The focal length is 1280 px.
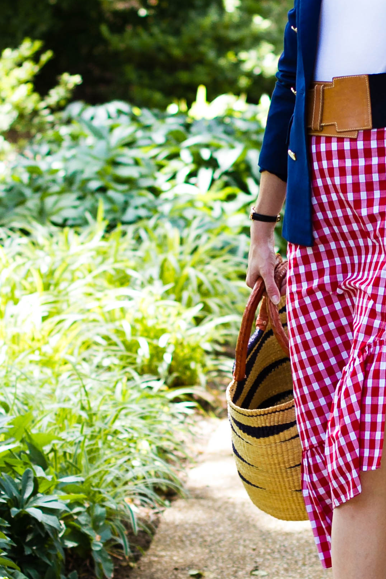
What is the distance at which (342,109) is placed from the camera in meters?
2.47

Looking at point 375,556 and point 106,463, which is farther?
point 106,463

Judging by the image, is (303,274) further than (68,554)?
No

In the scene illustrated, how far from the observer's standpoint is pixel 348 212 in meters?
2.49

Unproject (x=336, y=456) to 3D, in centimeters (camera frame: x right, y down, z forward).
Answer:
(27, 32, 244)

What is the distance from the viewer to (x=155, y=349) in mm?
4663

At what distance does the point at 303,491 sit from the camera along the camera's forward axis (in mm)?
2617

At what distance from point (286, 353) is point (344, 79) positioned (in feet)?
2.18

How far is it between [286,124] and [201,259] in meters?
2.51

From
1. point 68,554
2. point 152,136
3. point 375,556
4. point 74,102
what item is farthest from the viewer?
point 74,102

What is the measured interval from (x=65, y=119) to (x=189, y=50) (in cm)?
150

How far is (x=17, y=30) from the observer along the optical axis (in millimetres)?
8732

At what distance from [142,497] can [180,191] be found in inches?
83.1

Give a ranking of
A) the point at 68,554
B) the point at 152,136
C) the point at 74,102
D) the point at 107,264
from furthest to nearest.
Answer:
the point at 74,102, the point at 152,136, the point at 107,264, the point at 68,554

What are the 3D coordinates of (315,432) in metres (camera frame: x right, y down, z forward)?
(0.24, 0.29, 2.55)

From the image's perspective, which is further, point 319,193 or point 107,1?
point 107,1

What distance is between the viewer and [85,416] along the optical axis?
389 cm

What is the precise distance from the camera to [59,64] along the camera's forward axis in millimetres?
9422

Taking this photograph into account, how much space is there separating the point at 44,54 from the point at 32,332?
9.41 ft

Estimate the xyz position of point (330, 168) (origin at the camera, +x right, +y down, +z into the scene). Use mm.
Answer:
(270, -238, 2492)

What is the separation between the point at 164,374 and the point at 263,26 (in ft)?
14.3

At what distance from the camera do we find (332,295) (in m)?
2.54

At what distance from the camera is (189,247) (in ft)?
17.1
